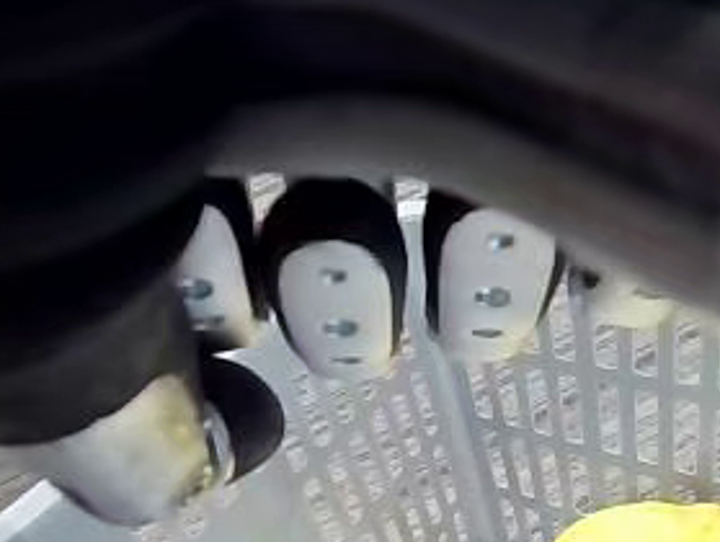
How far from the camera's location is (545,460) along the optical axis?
31.2 cm

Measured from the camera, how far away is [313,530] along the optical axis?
0.261 metres

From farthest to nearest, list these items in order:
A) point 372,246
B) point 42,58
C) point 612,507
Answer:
point 612,507
point 372,246
point 42,58

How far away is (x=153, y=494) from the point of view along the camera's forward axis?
0.098 metres

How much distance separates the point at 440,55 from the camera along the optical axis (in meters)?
0.063

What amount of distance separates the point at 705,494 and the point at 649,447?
0.089 ft

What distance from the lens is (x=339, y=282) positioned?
0.312 feet

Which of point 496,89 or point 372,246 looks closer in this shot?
point 496,89

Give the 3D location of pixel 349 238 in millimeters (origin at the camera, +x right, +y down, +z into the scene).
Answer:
(-1, -4, 91)

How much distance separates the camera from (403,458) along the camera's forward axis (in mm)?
292

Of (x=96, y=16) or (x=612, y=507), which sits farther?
(x=612, y=507)

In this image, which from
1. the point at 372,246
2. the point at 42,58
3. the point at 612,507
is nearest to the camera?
the point at 42,58

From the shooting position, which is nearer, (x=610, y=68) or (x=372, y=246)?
(x=610, y=68)

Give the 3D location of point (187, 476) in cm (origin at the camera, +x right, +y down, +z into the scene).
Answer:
(-2.3, 2.7, 10.0)

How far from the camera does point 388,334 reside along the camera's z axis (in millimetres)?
102

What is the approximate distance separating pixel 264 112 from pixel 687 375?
24.5 centimetres

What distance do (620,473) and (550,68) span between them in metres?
0.269

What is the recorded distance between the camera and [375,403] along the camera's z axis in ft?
0.898

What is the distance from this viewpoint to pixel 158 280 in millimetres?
77

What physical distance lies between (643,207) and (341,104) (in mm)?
26

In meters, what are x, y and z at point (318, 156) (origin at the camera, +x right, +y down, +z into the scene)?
(-0.004, -0.010, 0.071)
